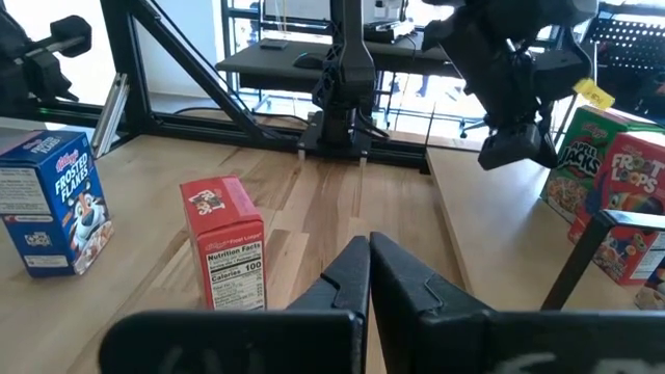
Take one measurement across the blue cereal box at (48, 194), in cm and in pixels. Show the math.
Actual size ≈ 13.2 cm
Edges: (31, 132), (71, 274)
Size in the image = √((71 − 31)² + (274 − 132)²) = 148 px
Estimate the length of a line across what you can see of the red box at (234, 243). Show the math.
Actual size ≈ 4.4 cm
Edges: (193, 251), (263, 238)
Size in the image = √((263 − 193)² + (251 − 238)²) = 71 px
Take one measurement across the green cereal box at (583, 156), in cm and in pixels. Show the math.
Actual size ≈ 13.0 cm
Edges: (542, 198), (627, 114)
Size in the image = √((627 − 542)² + (198 − 114)²) = 120 px
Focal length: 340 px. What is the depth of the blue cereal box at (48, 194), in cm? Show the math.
Depth = focal length × actual size ÷ size in the image = 340 × 13.2 ÷ 148 = 30.3 cm
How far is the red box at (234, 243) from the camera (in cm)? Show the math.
Depth = focal length × actual size ÷ size in the image = 340 × 4.4 ÷ 71 = 21.1 cm
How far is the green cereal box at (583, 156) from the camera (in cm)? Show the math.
Depth = focal length × actual size ÷ size in the image = 340 × 13.0 ÷ 120 = 36.8 cm
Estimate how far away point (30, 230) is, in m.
0.283
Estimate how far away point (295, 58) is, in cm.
102.4
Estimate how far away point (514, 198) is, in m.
0.432
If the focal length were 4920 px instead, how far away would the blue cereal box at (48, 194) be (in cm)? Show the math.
Depth = focal length × actual size ÷ size in the image = 4920 × 13.2 ÷ 148 = 438.8 cm
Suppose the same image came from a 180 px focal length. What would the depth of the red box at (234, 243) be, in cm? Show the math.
Depth = focal length × actual size ÷ size in the image = 180 × 4.4 ÷ 71 = 11.2 cm
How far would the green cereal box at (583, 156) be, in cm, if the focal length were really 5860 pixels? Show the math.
Depth = focal length × actual size ÷ size in the image = 5860 × 13.0 ÷ 120 = 634.8 cm
